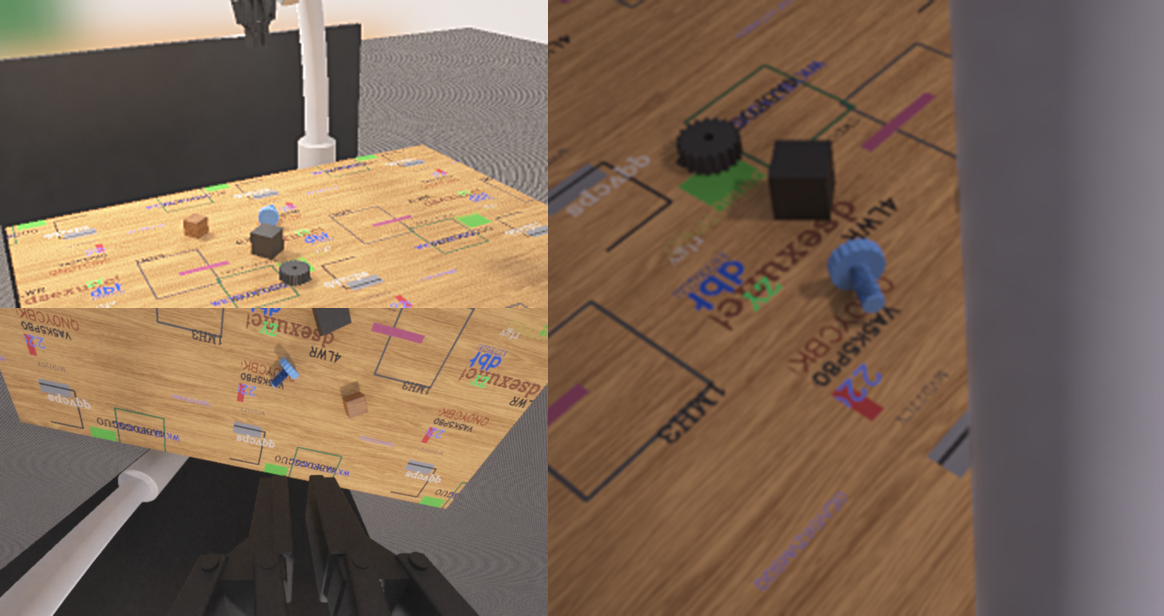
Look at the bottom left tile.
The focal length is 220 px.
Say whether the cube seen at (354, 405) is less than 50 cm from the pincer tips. Yes.
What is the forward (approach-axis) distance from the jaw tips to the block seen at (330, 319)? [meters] 0.286 m.
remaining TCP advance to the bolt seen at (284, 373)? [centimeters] 30.5 cm.
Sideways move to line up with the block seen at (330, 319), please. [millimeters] Right: 70 mm.
